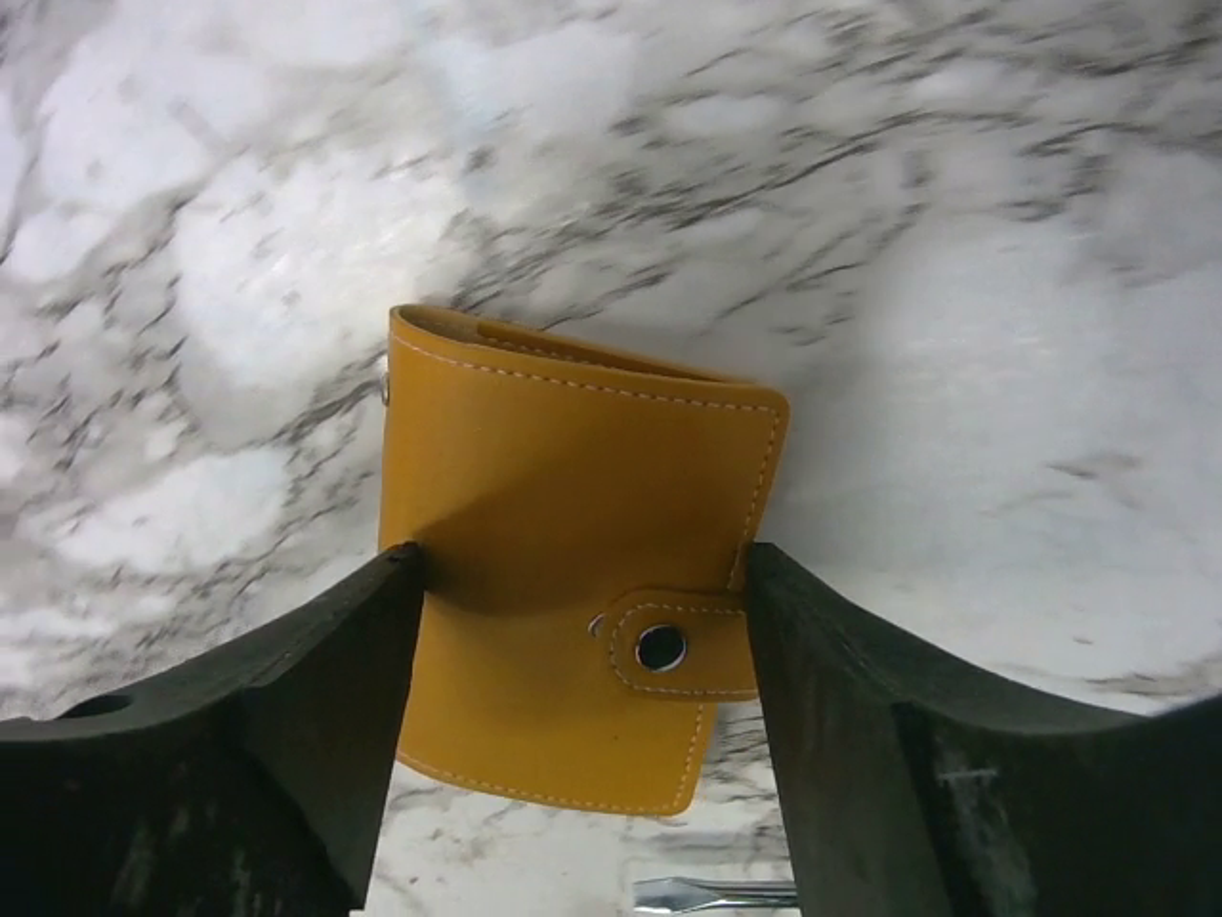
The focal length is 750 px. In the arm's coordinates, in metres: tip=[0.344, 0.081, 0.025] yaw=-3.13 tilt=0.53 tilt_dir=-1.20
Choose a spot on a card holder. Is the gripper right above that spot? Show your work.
Card holder: at (573, 478)
Spot straight below the gripper: (587, 562)
Error right in the picture ≈ 0.000 m
Error up in the picture ≈ 0.021 m
Picture right, in the arm's axes = (cos(yaw), sin(yaw)) = (cos(-3.13), sin(-3.13)) = (-1.000, -0.012)
Picture up, in the arm's axes = (-sin(yaw), cos(yaw)) = (0.012, -1.000)
Move = error right × picture right + error up × picture up = 0.000 × (-1.000, -0.012) + 0.021 × (0.012, -1.000) = (0.000, -0.021) m
Target = tip + move = (0.344, 0.081) + (0.000, -0.021) = (0.344, 0.060) m
Distance to move = √(0.000² + (-0.021)²) = 0.021 m
Lined up (within 0.02 m)? 0.021 ≥ 0.02, so no
